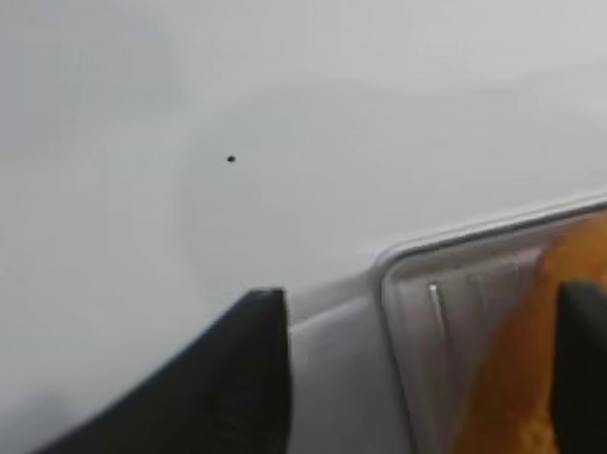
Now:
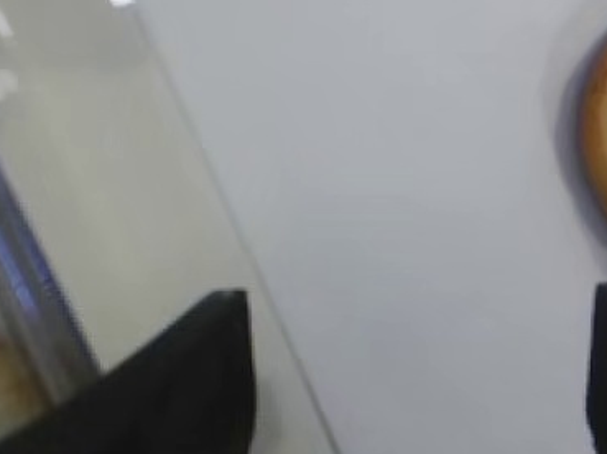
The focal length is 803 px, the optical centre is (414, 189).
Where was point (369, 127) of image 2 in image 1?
out of view
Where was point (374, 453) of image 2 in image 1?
out of view
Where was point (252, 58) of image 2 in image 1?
out of view
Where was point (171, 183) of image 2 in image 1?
out of view
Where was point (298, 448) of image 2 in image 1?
out of view
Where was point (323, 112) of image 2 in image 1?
out of view
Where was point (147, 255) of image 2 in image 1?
out of view
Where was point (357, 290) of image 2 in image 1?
out of view
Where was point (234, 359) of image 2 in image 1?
on the gripper
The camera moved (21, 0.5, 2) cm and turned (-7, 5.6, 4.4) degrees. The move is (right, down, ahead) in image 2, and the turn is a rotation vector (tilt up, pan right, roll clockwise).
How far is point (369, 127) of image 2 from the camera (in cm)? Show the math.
Same point in image 1: out of view, so can't triangulate
Estimated depth ≈ 23.6 cm
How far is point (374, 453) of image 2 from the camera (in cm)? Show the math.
Same point in image 1: out of view, so can't triangulate
Estimated depth ≈ 24.8 cm
